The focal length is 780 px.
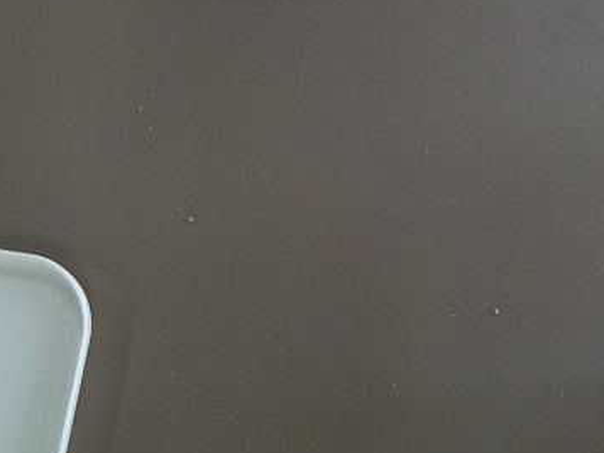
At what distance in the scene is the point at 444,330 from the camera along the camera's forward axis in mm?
358

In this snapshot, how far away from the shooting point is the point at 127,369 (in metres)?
0.376

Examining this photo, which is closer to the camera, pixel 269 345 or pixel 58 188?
pixel 269 345

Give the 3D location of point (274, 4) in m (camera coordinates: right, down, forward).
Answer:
(-0.014, -0.112, 0.391)

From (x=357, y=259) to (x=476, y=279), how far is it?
0.183 feet

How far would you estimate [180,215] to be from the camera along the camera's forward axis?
383 mm

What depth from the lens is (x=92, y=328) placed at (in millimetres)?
381

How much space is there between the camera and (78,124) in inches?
15.62

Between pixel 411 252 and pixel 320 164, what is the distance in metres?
0.061

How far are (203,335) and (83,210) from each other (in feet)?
0.284

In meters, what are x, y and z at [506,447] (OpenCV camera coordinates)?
(0.091, 0.099, 0.347)

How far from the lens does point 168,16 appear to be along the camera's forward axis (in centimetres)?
39.8

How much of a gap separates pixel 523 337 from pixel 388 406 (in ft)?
0.228

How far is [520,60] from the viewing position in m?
0.370

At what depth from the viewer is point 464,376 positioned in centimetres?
35.4

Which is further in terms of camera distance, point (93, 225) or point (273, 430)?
point (93, 225)

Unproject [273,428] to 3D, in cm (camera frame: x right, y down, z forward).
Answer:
(-1.3, 9.3, 36.3)

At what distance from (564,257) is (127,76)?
9.07 inches

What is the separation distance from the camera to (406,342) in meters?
0.360

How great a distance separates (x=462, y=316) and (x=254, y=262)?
0.101 metres
